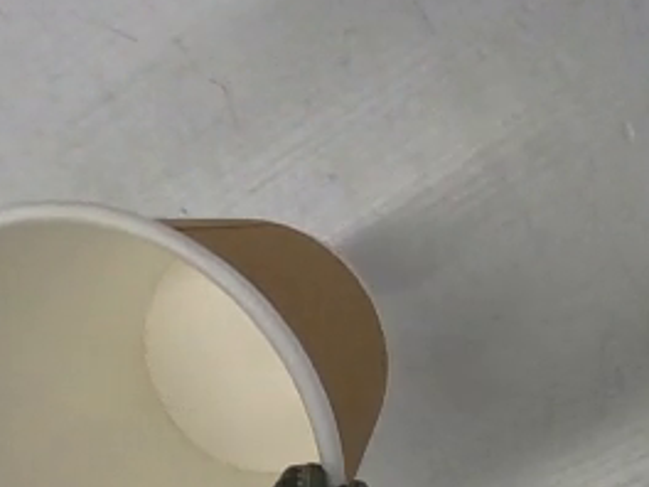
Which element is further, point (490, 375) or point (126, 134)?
point (126, 134)

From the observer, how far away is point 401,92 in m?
0.312

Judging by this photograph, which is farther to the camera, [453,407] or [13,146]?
[13,146]

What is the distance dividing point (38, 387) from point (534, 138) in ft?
0.575

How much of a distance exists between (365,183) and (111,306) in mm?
128

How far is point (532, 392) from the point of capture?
0.305 meters

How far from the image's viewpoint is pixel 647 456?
29.7cm

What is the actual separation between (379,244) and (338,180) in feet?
0.080

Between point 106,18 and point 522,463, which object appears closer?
point 522,463

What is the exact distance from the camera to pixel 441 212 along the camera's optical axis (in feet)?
1.017

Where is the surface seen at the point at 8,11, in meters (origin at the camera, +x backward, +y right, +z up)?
(-0.342, -0.106, 0.077)

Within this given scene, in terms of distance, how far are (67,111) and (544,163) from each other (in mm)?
159

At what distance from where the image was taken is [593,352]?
0.300 meters

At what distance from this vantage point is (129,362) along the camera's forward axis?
0.712 feet

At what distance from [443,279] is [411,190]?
0.030 meters

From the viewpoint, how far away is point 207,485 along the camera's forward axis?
0.217 m

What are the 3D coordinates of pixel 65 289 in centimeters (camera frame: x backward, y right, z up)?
(-19.0, -5.0, -0.9)

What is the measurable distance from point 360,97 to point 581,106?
0.069 metres

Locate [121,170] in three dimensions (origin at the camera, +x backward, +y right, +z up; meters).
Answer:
(-0.334, -0.068, 0.023)

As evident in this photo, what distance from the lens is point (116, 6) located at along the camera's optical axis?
1.092ft

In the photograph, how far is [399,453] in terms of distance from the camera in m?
0.315
